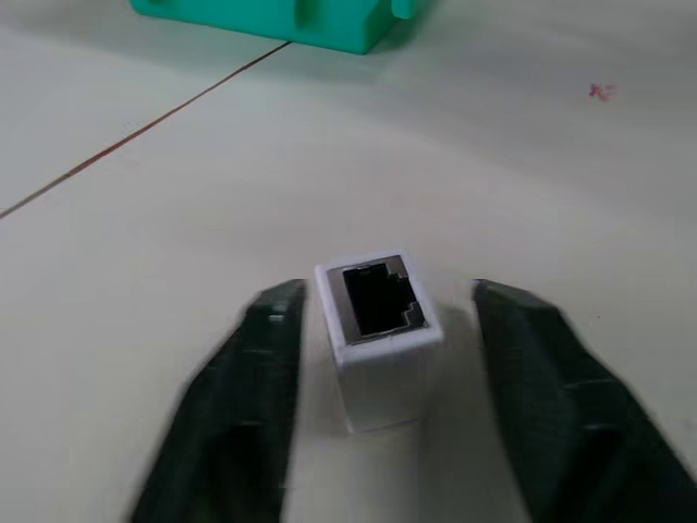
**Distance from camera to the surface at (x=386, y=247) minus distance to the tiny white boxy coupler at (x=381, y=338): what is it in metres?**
0.047 meters

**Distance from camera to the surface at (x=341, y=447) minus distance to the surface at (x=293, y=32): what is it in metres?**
-0.108 meters

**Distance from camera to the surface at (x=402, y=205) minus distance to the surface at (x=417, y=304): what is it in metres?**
0.057 meters

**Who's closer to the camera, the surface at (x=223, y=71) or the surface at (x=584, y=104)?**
The surface at (x=584, y=104)

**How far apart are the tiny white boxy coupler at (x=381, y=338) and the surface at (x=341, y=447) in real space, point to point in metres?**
0.030 meters

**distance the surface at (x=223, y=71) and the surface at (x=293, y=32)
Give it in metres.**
0.038 meters

